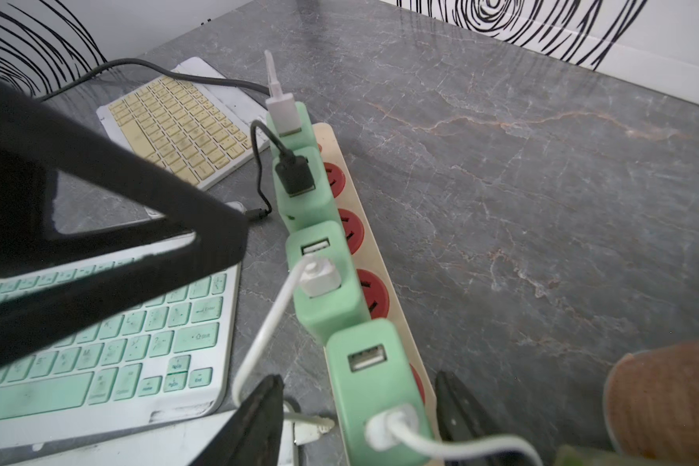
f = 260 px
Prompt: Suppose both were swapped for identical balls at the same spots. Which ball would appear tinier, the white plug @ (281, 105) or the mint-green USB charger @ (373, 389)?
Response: The white plug

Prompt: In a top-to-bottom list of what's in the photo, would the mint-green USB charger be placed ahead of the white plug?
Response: No

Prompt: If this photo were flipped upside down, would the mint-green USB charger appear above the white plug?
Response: Yes

